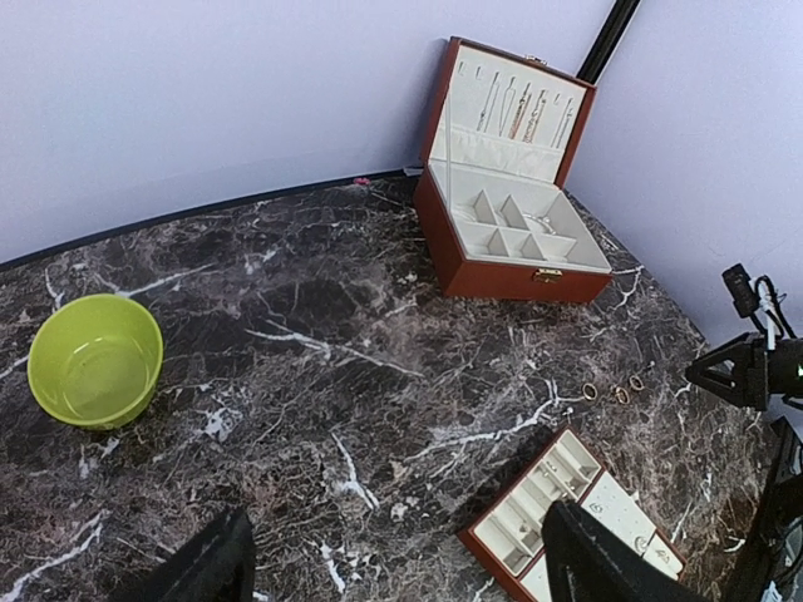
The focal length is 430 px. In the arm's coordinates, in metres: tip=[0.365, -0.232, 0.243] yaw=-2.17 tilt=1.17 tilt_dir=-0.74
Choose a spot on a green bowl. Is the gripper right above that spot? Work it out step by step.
Green bowl: pixel (94, 358)
Where the gripper would land: (304, 585)
Error right in the picture ~ -0.199 m
Error up in the picture ~ 0.145 m
Picture right, in the arm's axes = (cos(yaw), sin(yaw)) = (cos(-2.17), sin(-2.17)) = (-0.564, -0.826)
Picture up, in the arm's axes = (-sin(yaw), cos(yaw)) = (0.826, -0.564)
Move = error right * picture right + error up * picture up = -0.199 * (-0.564, -0.826) + 0.145 * (0.826, -0.564) = (0.232, 0.083) m
Target = tip + move = (0.365, -0.232) + (0.232, 0.083) = (0.597, -0.149) m
Distance to move = sqrt(0.232**2 + 0.083**2) = 0.246 m
Lined up (within 0.02 m)? 0.246 >= 0.02, so no
